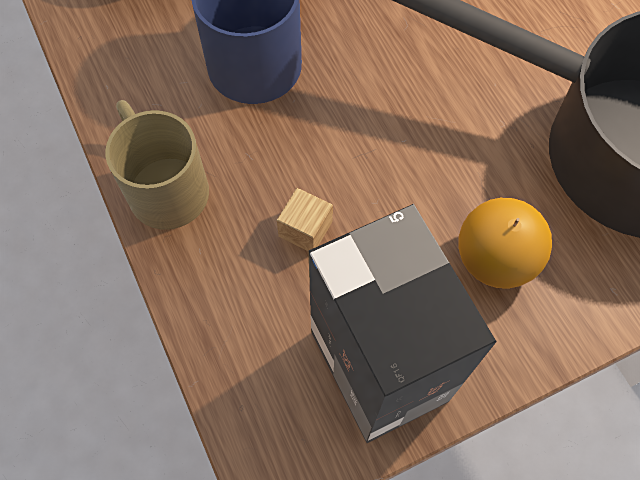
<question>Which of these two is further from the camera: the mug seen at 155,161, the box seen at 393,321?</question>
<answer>the mug</answer>
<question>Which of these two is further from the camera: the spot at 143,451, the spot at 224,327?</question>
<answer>the spot at 143,451</answer>
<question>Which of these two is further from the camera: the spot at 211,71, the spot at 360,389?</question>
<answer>the spot at 211,71</answer>
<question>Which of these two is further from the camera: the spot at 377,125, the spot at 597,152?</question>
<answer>the spot at 377,125</answer>
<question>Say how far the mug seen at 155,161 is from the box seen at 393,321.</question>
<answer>about 320 mm</answer>
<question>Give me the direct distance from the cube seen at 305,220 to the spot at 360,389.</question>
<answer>about 170 mm</answer>
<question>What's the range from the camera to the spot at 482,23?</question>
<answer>about 580 mm</answer>
